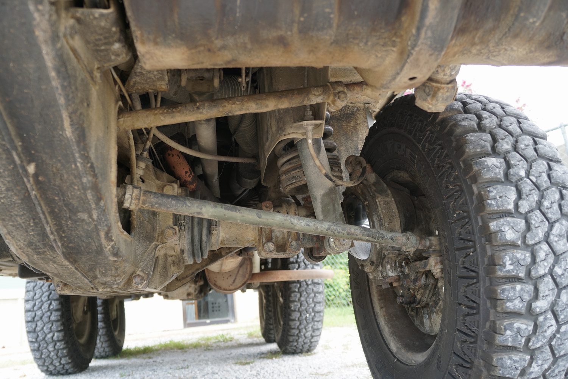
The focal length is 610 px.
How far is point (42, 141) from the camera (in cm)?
97.6
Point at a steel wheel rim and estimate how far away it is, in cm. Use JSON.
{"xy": [387, 300], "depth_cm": 167.5}
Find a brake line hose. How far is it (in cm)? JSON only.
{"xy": [323, 169], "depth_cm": 135.3}
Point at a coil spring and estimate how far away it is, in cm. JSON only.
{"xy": [297, 170], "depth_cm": 151.8}
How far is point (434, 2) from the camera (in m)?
0.916
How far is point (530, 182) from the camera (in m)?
1.278
